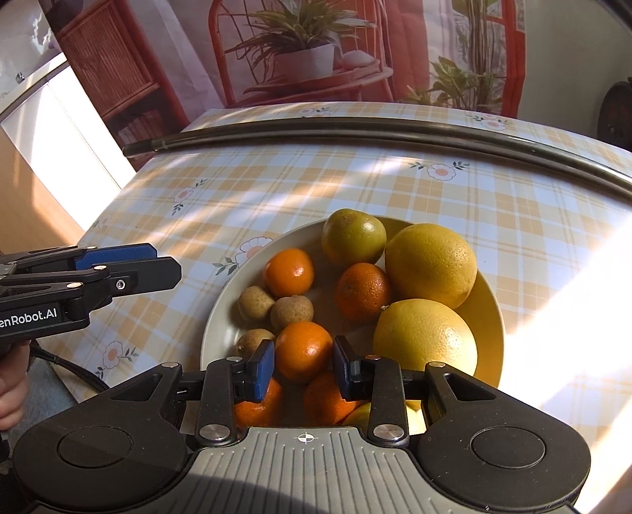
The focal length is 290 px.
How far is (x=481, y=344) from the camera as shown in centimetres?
15.4

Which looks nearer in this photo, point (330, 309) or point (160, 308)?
point (330, 309)

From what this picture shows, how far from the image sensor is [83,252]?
0.157 m

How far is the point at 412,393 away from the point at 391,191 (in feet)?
0.749

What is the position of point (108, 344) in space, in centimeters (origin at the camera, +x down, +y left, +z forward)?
(7.0, 20.1, 25.2)

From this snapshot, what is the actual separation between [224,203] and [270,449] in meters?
0.314

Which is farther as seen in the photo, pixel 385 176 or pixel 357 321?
pixel 385 176

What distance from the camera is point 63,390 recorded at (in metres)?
0.234

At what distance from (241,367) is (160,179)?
16.71 inches

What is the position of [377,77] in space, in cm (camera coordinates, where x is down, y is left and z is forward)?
(-50.5, -19.0, 61.0)

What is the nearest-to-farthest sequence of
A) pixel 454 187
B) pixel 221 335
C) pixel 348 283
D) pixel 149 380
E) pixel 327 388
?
pixel 149 380 < pixel 327 388 < pixel 348 283 < pixel 221 335 < pixel 454 187

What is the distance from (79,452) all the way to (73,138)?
1337 millimetres

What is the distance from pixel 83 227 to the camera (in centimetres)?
100.6

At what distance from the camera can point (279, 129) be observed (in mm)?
371

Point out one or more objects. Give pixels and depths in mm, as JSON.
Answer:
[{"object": "checked bench", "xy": [395, 190], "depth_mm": 273}, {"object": "greenish orange", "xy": [352, 237], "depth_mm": 193}, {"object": "mandarin", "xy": [303, 351], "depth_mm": 136}]

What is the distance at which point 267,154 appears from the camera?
1.221 feet

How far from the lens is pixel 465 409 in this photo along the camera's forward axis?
59 millimetres

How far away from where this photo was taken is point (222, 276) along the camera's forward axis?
26.3 centimetres
